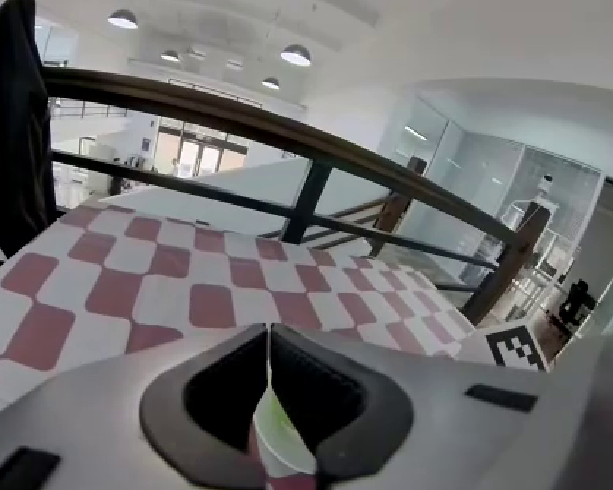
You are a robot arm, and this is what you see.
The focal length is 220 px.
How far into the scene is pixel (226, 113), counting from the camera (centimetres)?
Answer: 41.9
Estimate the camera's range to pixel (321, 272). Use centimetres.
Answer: 50.0
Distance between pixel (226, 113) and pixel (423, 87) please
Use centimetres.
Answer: 328.4
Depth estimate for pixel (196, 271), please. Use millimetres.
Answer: 340
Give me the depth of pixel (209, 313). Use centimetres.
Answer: 28.3
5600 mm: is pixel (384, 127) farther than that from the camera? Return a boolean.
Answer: false
